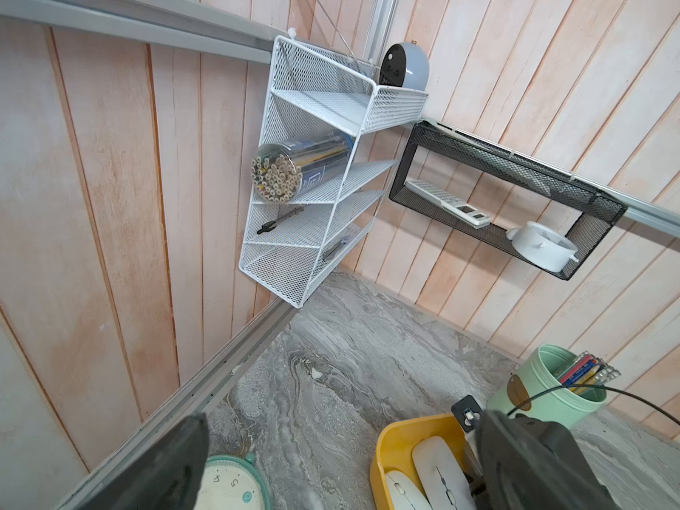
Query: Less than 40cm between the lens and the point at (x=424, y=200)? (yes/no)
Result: no
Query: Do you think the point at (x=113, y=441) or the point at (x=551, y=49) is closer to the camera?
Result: the point at (x=113, y=441)
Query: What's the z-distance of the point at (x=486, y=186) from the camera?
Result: ~59.2cm
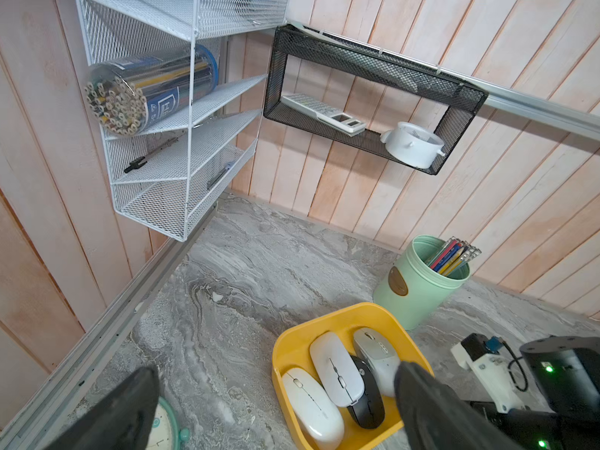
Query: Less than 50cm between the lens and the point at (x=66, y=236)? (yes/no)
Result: yes
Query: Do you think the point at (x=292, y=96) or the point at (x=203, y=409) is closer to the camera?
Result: the point at (x=203, y=409)
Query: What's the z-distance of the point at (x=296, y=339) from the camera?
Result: ~40.9cm
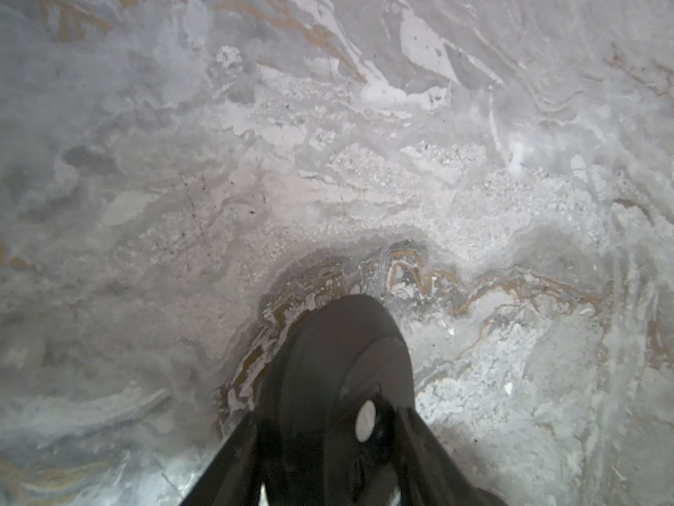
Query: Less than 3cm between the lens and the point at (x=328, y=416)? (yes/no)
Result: no
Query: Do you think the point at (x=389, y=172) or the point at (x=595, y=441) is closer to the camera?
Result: the point at (x=389, y=172)
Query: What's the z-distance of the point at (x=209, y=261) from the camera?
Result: ~10.1cm
